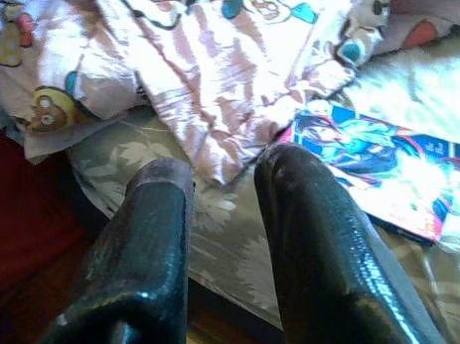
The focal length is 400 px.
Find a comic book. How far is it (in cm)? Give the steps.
Position in the image: (402, 173)
Edges: (284, 132), (452, 196)
Size in the image = sqrt((452 - 284)^2 + (196 - 132)^2) = 180 px
Physical size ≈ 19.5 cm
Depth = focal length * physical size / size in the image = 400 * 19.5 / 180 = 43.3 cm
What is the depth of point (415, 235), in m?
0.392
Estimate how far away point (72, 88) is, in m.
0.483
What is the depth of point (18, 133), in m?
0.619
